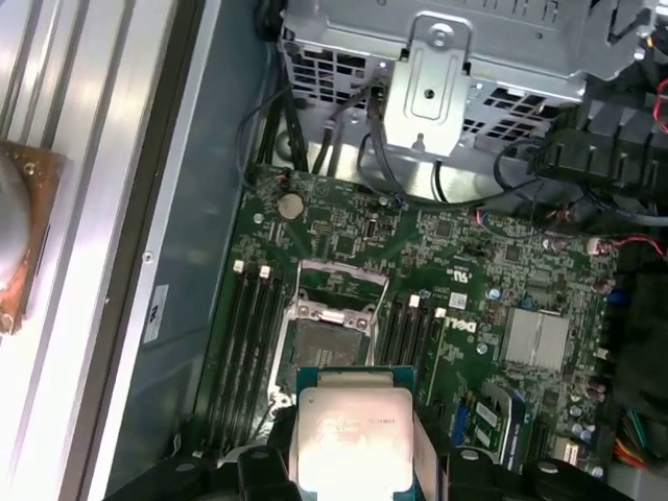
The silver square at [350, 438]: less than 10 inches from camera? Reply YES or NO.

YES

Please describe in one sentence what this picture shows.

A black gripper holds a processor above a green Dell motherboard with an open processor socket, inside a metal computer case.

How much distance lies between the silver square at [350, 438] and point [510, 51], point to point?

Roughly 9.6 inches

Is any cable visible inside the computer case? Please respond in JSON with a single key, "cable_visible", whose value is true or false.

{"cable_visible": true}

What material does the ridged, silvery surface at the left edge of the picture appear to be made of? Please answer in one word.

Metal

